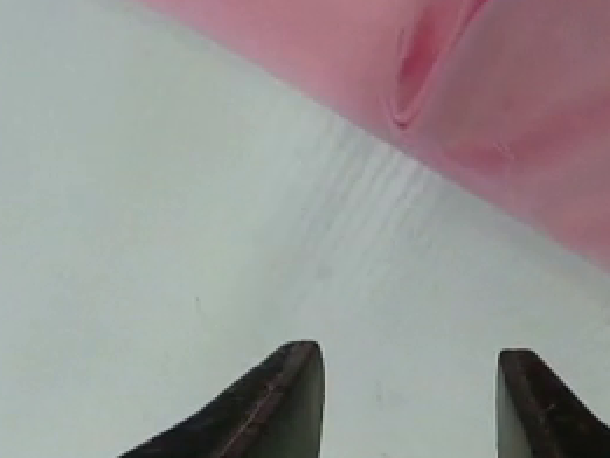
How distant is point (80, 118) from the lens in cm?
26.3

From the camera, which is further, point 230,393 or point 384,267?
point 384,267

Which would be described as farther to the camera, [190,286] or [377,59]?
[190,286]

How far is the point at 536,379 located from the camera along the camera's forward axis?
121 millimetres

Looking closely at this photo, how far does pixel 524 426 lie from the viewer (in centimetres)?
10.4

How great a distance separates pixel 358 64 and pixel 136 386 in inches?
4.87

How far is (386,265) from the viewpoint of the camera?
0.251m

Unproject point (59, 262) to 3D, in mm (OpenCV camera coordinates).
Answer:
(-71, 10, 280)

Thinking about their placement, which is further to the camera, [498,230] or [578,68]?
[498,230]

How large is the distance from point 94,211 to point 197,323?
43mm

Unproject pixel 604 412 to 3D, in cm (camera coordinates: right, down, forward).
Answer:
(8.4, 5.2, 24.8)

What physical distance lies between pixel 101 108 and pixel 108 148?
0.44 inches

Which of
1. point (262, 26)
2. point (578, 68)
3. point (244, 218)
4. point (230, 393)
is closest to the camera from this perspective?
point (230, 393)

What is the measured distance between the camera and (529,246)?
0.782 ft

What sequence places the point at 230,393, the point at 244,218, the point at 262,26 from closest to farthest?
the point at 230,393, the point at 262,26, the point at 244,218

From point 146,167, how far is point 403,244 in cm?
7.4

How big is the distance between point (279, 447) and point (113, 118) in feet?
0.526

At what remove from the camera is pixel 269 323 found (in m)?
0.268

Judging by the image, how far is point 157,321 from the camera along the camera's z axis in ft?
0.912

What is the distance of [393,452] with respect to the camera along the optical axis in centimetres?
27.1

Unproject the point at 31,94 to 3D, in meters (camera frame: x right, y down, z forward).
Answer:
(-0.074, -0.037, 0.265)

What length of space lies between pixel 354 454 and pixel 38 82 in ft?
0.455

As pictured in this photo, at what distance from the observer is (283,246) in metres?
0.258
